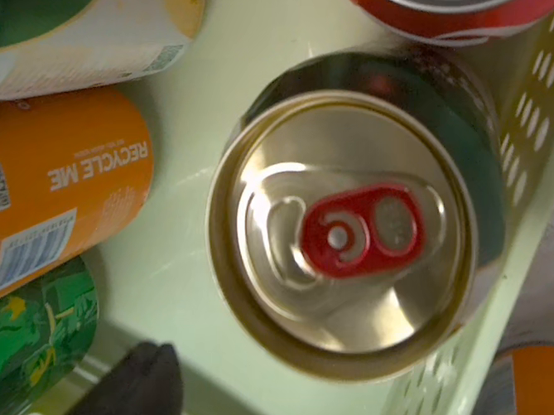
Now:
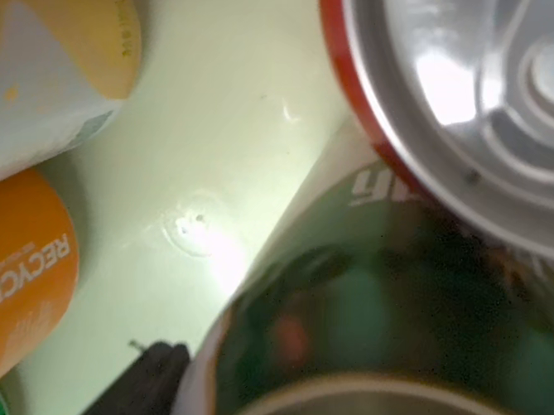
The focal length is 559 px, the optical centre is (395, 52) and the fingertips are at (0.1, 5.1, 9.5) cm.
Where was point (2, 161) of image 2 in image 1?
[110, 60]
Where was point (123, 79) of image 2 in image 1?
[191, 23]
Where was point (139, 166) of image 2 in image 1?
[200, 96]
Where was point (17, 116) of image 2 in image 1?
[123, 25]
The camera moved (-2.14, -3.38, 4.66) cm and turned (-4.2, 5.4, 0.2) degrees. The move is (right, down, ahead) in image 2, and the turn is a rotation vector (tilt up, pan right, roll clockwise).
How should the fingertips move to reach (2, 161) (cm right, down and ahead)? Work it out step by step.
Match in image 1: (110, 60)
Lens distortion: small
Corrected for the turn = (110, 60) rotated by (4.2, -5.4, -0.2) degrees = (39, 19)
Shift in y = 19 − 161 = -142 px
Pixels from centre = 19 − 52 = -33 px
Depth = (focal length × move down − pixels from centre × move ahead) ÷ shift = (559 × (-3.38) − (-33) × 4.66) ÷ (-142) = (-1889.42 − (-153.78)) ÷ (-142) = -1735.64 ÷ (-142) = 12.2 cm
Right of the camera ≈ -8.6 cm
Down from the camera ≈ 2.2 cm
Offset = (right, down, depth) − fingertips = (-8.6, 2.2, 12.2) − (0.1, 5.1, 9.5) = (-8.7, -2.9, 2.7) cm
Between the fingers? no
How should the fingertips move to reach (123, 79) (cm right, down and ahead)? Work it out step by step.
Match in image 1: (191, 23)
Lens distortion: small
Corrected for the turn = (191, 23) rotated by (4.2, -5.4, -0.2) degrees = (127, -20)
Shift in y = -20 − 79 = -99 px
Pixels from centre = -20 − 52 = -72 px
Depth = (focal length × move down − pixels from centre × move ahead) ÷ shift = (559 × (-3.38) − (-72) × 4.66) ÷ (-99) = (-1889.42 − (-335.52)) ÷ (-99) = -1553.9 ÷ (-99) = 15.7 cm
Right of the camera = (x − centre x) × depth ÷ focal length = (123 − 395) × 15.7 ÷ 559 = -7.6 cm
Down from the camera = (y − centre y) × depth ÷ focal length = (79 − 52) × 15.7 ÷ 559 = 0.8 cm
Offset = (right, down, depth) − fingertips = (-7.6, 0.8, 15.7) − (0.1, 5.1, 9.5) = (-7.7, -4.3, 6.2) cm
Between the fingers? no
